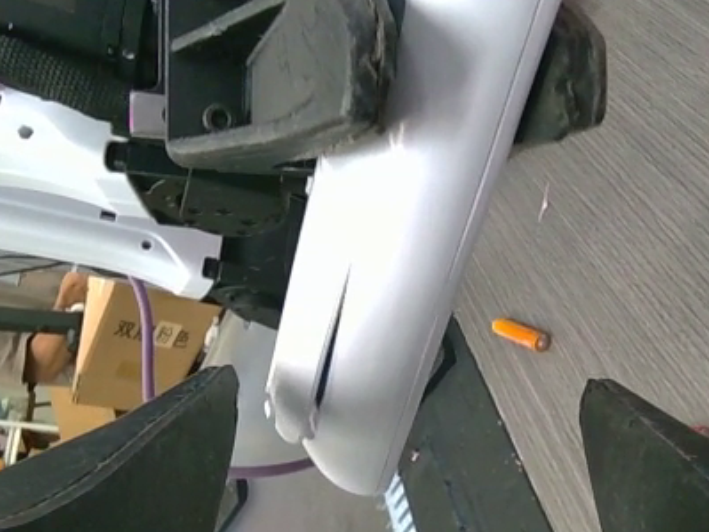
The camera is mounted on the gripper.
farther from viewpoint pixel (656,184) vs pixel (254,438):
Pixel (254,438).
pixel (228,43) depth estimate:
0.139 m.
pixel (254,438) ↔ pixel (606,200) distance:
0.496 m.
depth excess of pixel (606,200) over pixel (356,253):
0.235 m.
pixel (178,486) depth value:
0.113 m.
